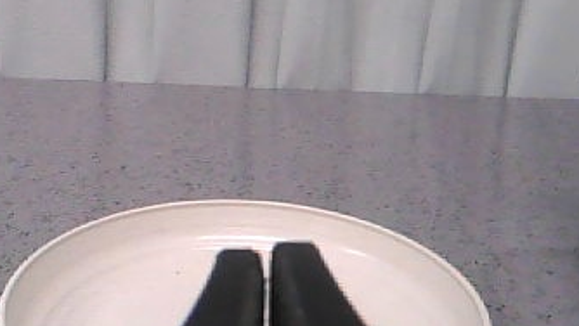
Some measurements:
Query: How far is the white plate at pixel [92, 311] laterally from where the fingertips are?
Result: 2.8 inches left.
Query: Find the distance between the white plate at pixel [92, 311] and the camera.
Result: Approximately 14.7 inches.
Query: For the hand to aim right at the white plate at pixel [92, 311], up or down according to its camera?
Result: Down.
